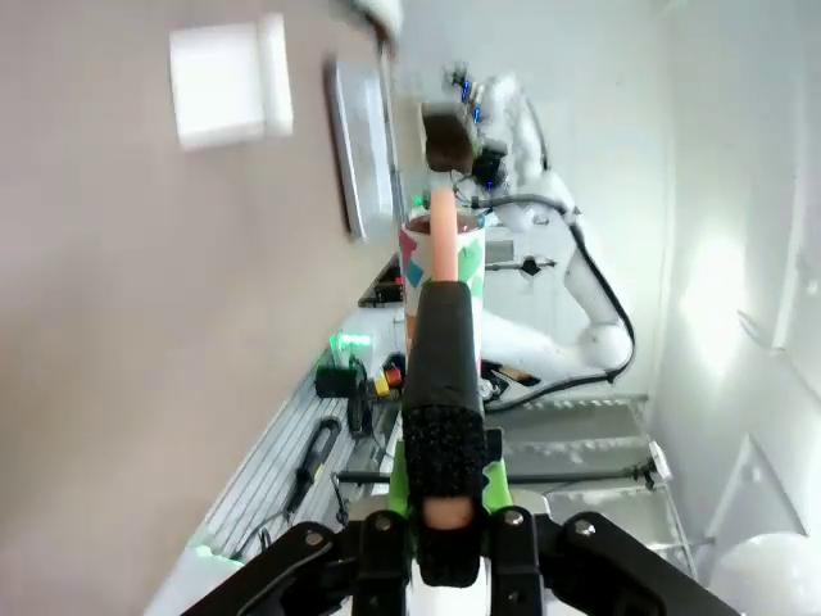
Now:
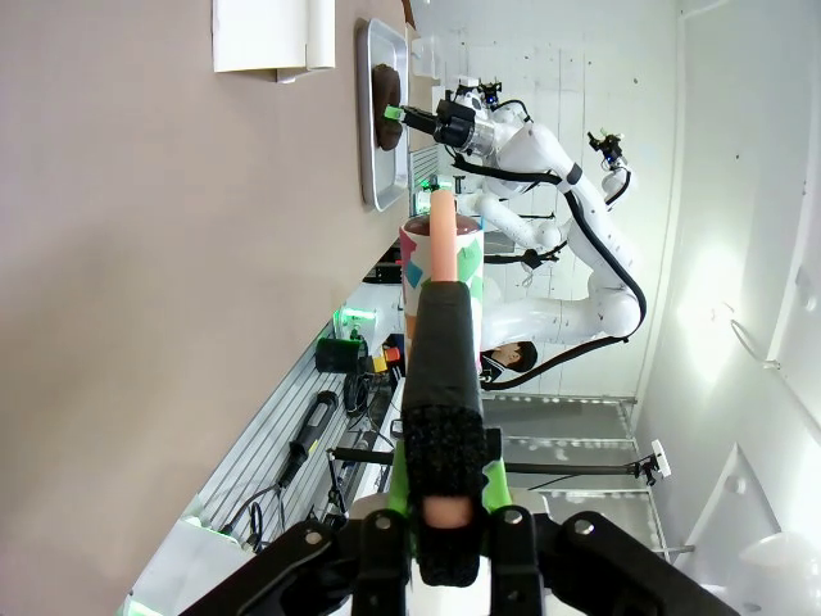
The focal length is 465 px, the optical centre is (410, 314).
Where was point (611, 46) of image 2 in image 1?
[594, 46]
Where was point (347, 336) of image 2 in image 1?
[345, 362]
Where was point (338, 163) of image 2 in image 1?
[316, 202]
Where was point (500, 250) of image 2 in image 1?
[499, 260]
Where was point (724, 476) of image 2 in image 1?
[738, 466]
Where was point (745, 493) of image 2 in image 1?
[761, 481]
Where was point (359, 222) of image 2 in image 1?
[346, 252]
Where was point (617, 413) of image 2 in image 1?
[630, 411]
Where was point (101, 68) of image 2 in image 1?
[73, 159]
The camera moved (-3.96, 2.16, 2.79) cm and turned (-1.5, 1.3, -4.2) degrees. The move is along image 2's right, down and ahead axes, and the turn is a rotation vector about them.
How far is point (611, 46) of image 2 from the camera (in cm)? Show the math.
Same point in image 1: (594, 46)
Lens distortion: too large to triangulate
Depth ≈ 302.3 cm
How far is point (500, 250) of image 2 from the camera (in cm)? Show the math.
Same point in image 1: (499, 260)
Lens distortion: small
Without the rotation = (499, 260) rotated by (1.5, -1.3, 4.2) degrees = (493, 254)
Parallax in x = 493 − 500 = -7 px, too small to triangulate
Depth ≈ 288.3 cm
